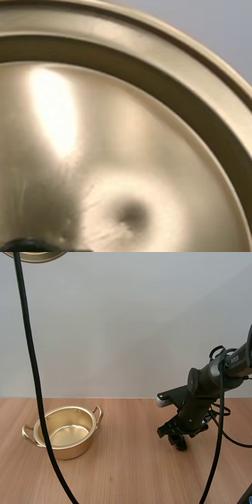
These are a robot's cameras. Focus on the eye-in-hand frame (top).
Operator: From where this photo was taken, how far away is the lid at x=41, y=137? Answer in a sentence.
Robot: I'd say 14 cm.
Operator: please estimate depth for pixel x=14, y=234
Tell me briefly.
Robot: Somewhere near 14 cm.
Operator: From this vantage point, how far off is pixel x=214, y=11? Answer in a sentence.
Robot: It's about 36 cm away.
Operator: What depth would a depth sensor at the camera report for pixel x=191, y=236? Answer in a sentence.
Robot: That's 14 cm.
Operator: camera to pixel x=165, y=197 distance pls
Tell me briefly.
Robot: Maybe 15 cm.
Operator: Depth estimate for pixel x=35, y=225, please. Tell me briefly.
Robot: Depth: 14 cm.
